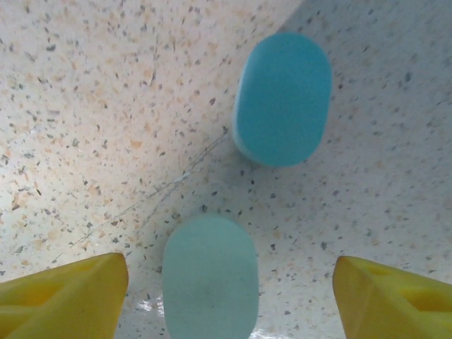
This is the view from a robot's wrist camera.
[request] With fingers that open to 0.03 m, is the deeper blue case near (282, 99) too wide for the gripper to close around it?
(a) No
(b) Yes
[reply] b
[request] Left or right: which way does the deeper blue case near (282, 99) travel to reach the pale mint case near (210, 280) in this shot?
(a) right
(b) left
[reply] b
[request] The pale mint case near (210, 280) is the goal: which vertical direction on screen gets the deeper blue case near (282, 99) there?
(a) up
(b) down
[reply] b
